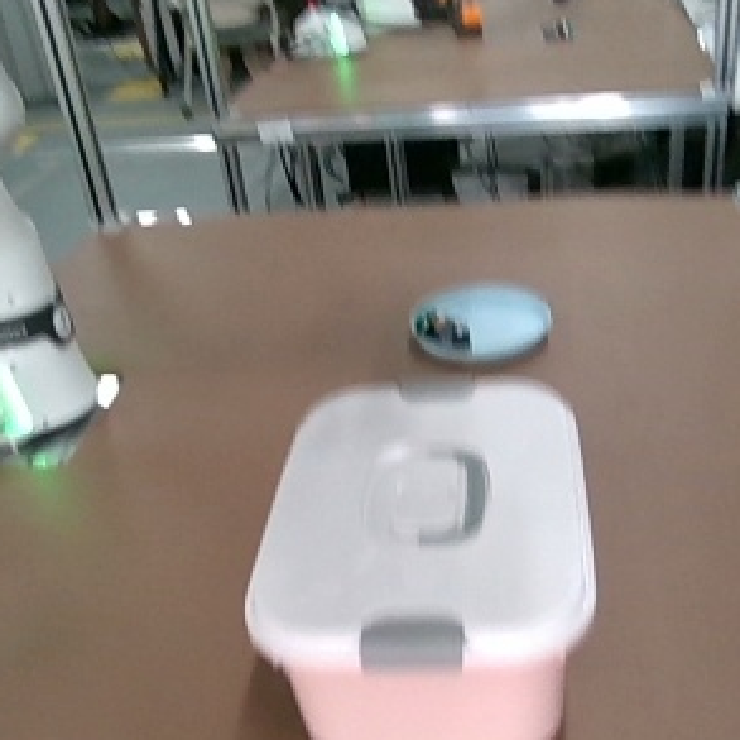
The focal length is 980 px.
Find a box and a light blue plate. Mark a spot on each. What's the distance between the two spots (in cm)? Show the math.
Box: pixel (425, 577), depth ≈ 66.1 cm
Light blue plate: pixel (503, 319), depth ≈ 130.9 cm
Offset across the image ≈ 29.2 cm
Depth offset = 130.9 - 66.1 = 64.8 cm
Straight-line distance = sqrt(offset across the image^2 + depth offset^2) = sqrt(29.2^2 + 64.8^2) = 71.1 cm
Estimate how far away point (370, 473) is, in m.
0.761
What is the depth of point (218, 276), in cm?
152.9
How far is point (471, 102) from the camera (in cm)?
230.3
